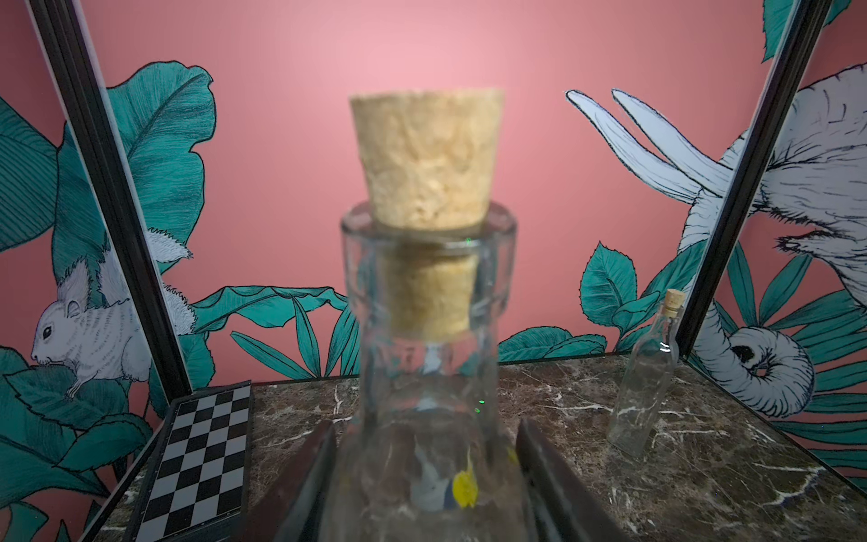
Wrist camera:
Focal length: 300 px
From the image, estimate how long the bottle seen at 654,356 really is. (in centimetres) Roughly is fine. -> 27 centimetres
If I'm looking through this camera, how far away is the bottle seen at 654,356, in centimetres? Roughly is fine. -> 45 centimetres
